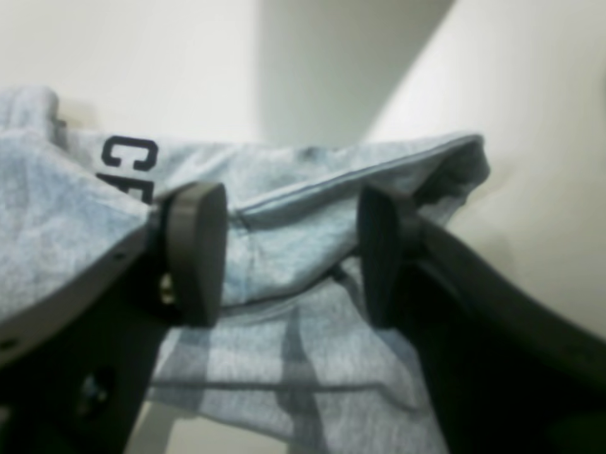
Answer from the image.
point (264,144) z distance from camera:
21.3 cm
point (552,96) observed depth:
21.1 cm
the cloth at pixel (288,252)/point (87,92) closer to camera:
the cloth at pixel (288,252)
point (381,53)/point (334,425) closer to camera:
point (334,425)
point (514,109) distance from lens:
21.0 cm
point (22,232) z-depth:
19.1 cm
